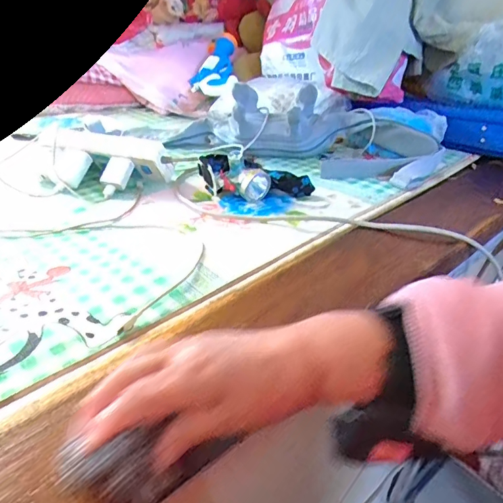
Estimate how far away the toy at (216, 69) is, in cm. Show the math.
Edges: (229, 33), (193, 91)
True size ≈ 17.5 cm
Size in the image = √((229 - 193)² + (91 - 33)²) = 68 px
Focal length ≈ 460 px
Distance = focal length · true size / size in the image = 460 · 17.5 / 68 = 118.4 cm
